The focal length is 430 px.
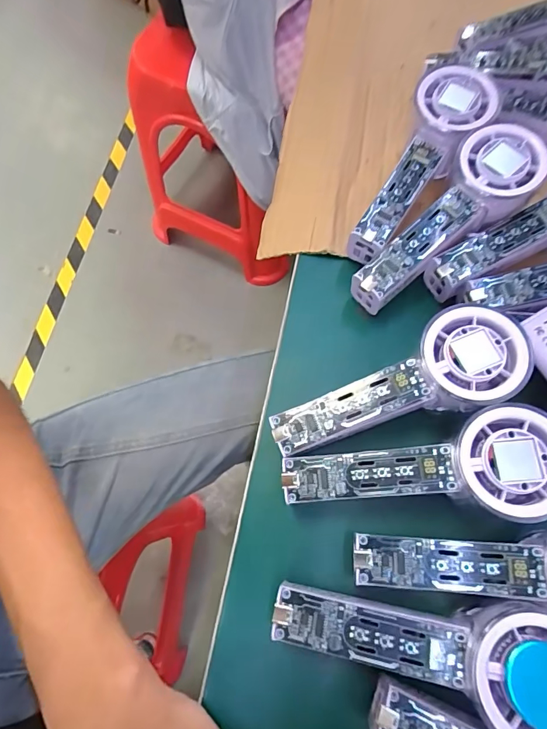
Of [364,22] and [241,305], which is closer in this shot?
[364,22]

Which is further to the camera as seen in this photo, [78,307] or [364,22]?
[78,307]

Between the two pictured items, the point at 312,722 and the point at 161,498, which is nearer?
the point at 312,722

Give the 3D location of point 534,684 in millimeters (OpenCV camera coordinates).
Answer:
(111, 137, 184)

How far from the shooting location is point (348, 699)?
23.7 cm

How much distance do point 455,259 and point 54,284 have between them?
47.69 inches

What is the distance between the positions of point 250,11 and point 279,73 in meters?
0.188

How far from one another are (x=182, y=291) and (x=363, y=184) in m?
0.904

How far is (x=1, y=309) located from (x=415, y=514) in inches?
53.34

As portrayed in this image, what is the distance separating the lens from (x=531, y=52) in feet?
1.083

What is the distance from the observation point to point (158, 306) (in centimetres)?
117.0

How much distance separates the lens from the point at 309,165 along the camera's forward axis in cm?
36.6

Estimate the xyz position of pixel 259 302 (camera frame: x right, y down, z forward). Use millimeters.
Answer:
(-38, -165, 1155)

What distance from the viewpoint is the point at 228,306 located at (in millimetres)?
1165

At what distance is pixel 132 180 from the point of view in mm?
1402

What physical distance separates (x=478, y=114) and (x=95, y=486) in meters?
0.461

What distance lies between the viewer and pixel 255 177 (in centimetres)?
84.8

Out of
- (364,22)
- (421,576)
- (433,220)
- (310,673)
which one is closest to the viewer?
(421,576)

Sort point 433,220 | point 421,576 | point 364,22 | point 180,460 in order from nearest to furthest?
point 421,576 → point 433,220 → point 364,22 → point 180,460

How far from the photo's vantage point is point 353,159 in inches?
13.66

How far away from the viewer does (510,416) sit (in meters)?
0.224

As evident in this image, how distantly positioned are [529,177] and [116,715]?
392 mm

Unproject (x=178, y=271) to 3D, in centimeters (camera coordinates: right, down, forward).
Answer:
(-26.8, -26.1, 121.8)
